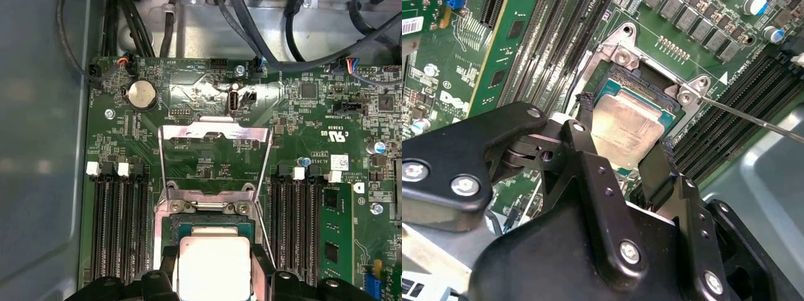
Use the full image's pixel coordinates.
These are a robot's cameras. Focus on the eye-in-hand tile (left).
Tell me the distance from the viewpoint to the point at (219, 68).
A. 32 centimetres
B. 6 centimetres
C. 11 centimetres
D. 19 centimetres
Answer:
D
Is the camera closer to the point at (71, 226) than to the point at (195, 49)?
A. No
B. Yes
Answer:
B
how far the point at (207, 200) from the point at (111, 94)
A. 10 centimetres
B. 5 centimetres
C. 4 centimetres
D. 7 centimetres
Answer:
A
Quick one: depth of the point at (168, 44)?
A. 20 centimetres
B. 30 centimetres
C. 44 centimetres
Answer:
A
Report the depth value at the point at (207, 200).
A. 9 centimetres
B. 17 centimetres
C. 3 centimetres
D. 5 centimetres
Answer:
B
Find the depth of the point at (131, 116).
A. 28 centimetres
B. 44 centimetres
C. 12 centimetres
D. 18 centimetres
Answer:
D
